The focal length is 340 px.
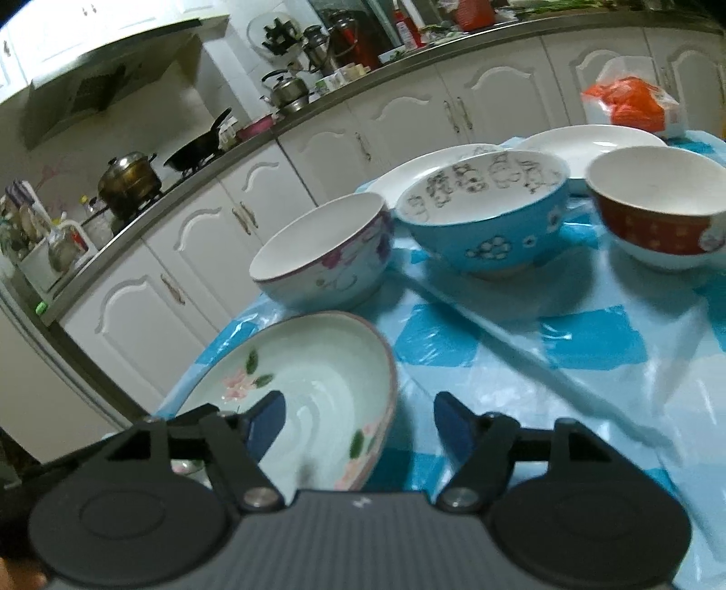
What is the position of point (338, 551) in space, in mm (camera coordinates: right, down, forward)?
(-4, 36, 43)

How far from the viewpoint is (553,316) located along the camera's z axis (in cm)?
16.4

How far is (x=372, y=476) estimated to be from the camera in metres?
0.143

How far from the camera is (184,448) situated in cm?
7.5

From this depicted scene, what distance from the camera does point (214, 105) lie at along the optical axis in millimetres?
1420

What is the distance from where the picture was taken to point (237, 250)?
113.2cm

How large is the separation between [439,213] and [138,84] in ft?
5.739

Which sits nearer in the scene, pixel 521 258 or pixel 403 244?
pixel 521 258

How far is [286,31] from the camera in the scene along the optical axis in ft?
3.959

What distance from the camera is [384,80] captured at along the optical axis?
94.7 cm

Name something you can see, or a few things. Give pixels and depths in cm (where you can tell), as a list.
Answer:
- bench [590, 363]: 13.2 cm
- red bowl [658, 213]
- blue cartoon bowl [486, 223]: 15.8 cm

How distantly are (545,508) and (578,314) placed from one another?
0.140 m

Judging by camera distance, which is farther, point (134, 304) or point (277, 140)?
point (277, 140)

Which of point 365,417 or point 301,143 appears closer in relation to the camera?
point 365,417

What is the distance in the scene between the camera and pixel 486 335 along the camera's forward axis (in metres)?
0.180

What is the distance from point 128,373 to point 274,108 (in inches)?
54.70

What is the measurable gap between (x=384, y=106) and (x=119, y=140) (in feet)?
3.869

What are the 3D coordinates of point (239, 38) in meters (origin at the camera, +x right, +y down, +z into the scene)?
(-0.645, -1.466, 1.231)
